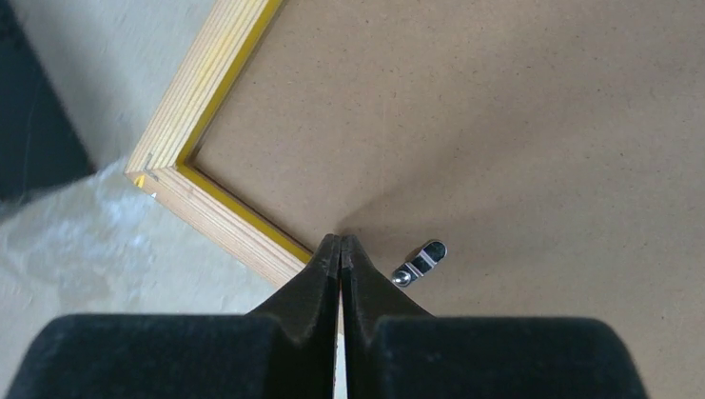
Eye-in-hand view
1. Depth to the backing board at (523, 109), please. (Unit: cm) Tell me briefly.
Measured from the camera, the backing board at (523, 109) is 13.9 cm away.
